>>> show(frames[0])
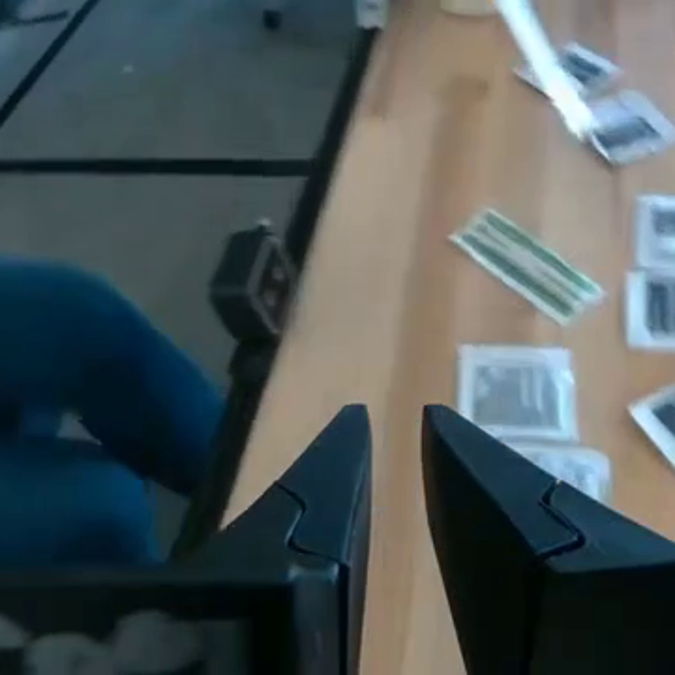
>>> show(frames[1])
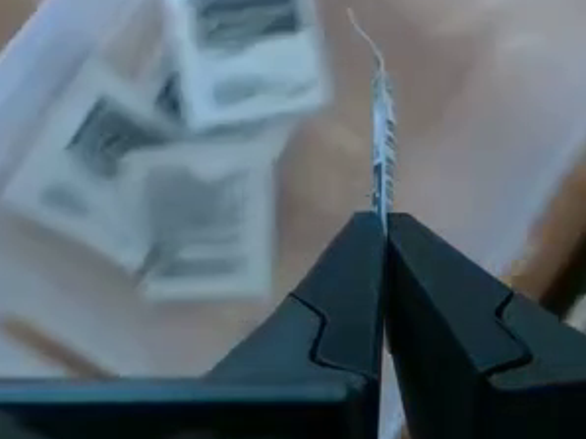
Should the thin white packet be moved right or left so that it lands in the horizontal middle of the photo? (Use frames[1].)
Right.
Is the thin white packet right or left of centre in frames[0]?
Right.
